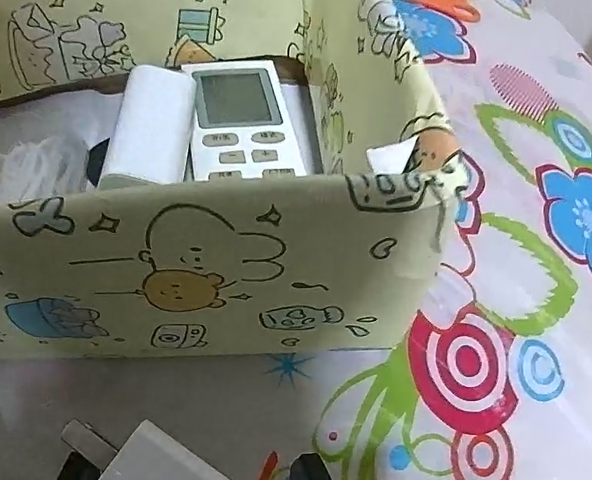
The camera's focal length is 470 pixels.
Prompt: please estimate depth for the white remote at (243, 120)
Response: 0.196 meters

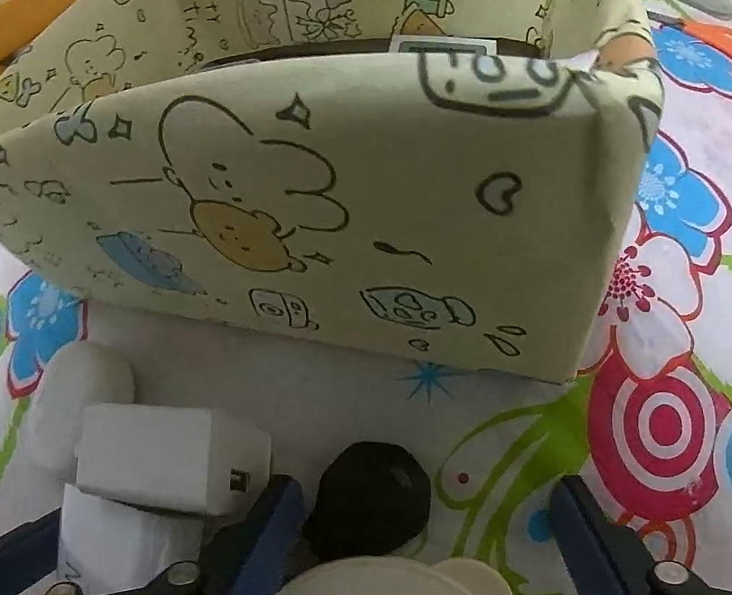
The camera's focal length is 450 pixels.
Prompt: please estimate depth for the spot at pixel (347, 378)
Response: 0.135 meters

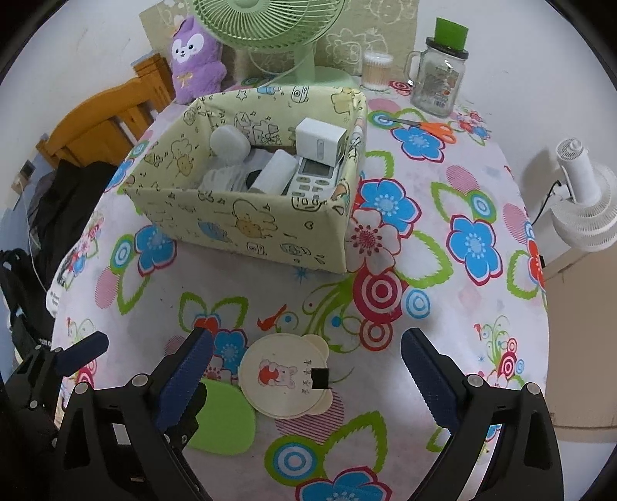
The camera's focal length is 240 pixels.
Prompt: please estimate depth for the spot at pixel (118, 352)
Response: 0.200 meters

